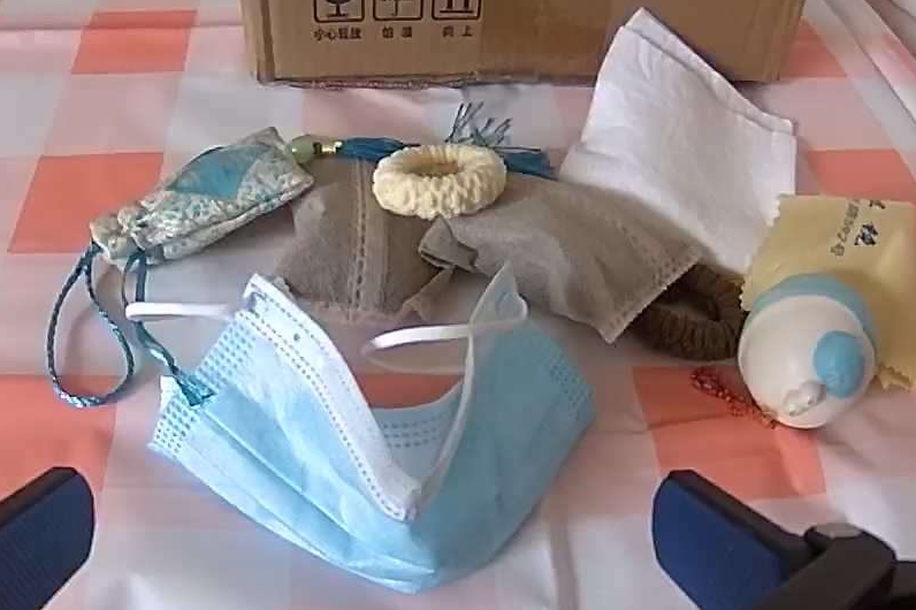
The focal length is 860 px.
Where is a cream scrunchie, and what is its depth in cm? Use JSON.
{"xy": [440, 181], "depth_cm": 27.8}
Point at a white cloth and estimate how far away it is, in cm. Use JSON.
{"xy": [685, 158], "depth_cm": 32.2}
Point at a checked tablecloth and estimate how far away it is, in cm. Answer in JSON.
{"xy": [63, 192], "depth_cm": 32.8}
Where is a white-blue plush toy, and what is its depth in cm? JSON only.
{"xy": [806, 348], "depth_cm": 23.0}
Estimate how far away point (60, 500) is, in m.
0.122
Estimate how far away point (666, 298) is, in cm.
28.7
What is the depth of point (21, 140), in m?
0.347
